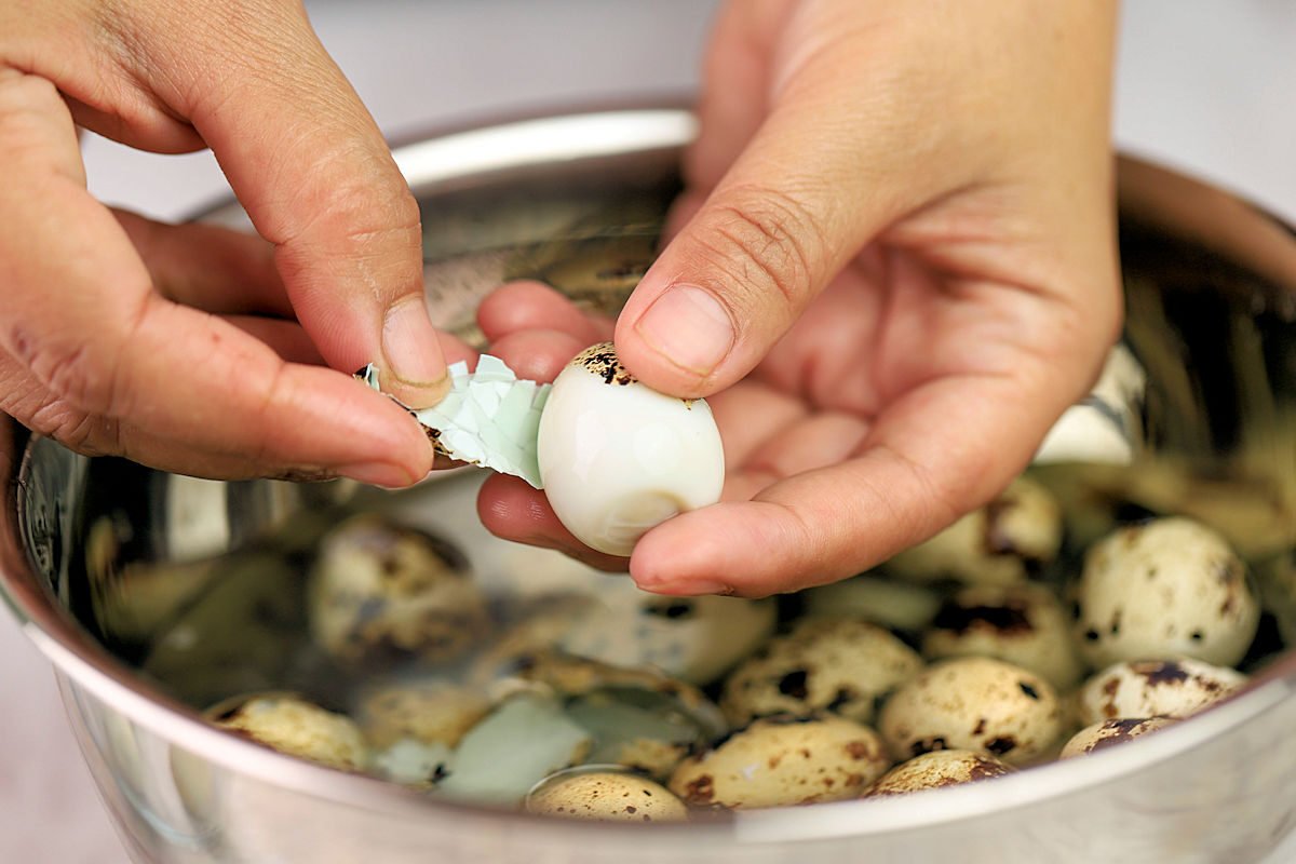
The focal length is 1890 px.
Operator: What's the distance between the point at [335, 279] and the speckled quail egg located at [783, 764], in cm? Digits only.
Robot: 9
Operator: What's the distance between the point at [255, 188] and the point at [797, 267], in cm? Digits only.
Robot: 8
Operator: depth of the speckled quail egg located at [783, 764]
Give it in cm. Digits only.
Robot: 27
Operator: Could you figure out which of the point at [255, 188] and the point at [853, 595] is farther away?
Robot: point at [853, 595]
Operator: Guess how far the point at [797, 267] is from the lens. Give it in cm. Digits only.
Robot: 27
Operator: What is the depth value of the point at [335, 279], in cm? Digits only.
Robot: 26
